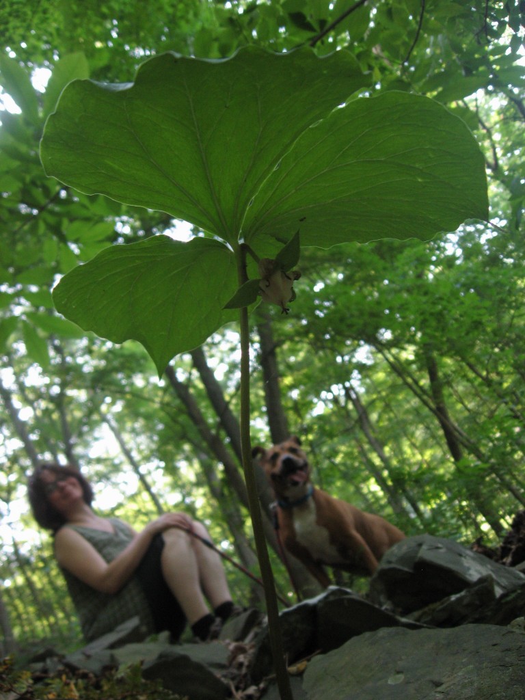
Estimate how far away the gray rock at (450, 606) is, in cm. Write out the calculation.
Edge pixels: (416, 623), (495, 583)
Actual size: about 24.4 cm
Size in the image = sqrt((495 - 416)^2 + (623 - 583)^2) = 89 px
Focal length: about 510 px
Distance from the camera = focal length * actual size / size in the image = 510 * 24.4 / 89 = 139.8 cm
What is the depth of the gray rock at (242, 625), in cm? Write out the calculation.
Edge pixels: (222, 641), (255, 608)
Actual size: about 22.9 cm
Size in the image = sqrt((255 - 222)^2 + (641 - 608)^2) = 47 px
Distance from the camera = focal length * actual size / size in the image = 510 * 22.9 / 47 = 248.5 cm
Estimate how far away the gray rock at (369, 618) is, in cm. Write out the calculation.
Edge pixels: (320, 652), (423, 626)
Actual size: about 31.9 cm
Size in the image = sqrt((423 - 320)^2 + (652 - 626)^2) = 106 px
Distance from the camera = focal length * actual size / size in the image = 510 * 31.9 / 106 = 153.5 cm
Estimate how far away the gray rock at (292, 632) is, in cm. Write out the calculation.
Edge pixels: (323, 594), (252, 682)
Actual size: about 35.7 cm
Size in the image = sqrt((323 - 252)^2 + (682 - 594)^2) = 113 px
Distance from the camera = focal length * actual size / size in the image = 510 * 35.7 / 113 = 161.1 cm
